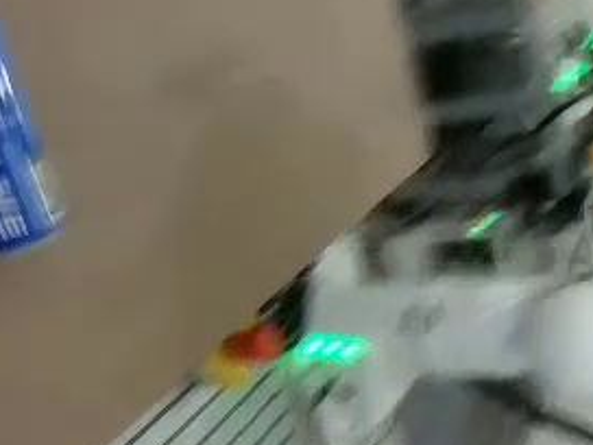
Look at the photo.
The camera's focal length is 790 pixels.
The surface at 343,422 vs the surface at 325,11, which is nearer the lens? Tell me briefly.

That would be the surface at 325,11.

How far are the surface at 325,11 and the surface at 97,419 from each other? Tell me briefly.

Around 19.7 in, point to point.

what depth is the surface at 509,243 at
Tell me briefly.

The surface at 509,243 sits about 105.4 in away.

Give me the range from the camera to the surface at 578,125. Tell me briefly.

Looks like 98.3 in.

Please estimate how far the surface at 506,243 lies from the surface at 410,131. Tell me briefly.

approx 71.4 in

Estimate depth: the surface at 506,243. Tell me briefly.

105.4 in.

Which lies at a shorter distance from the camera: the surface at 97,419 or the surface at 410,131? Tell me briefly.

I'd say the surface at 97,419.

I'd like to know the distance between the surface at 509,243 and the surface at 578,125. Tell me briefly.

Estimated: 18.8 in.

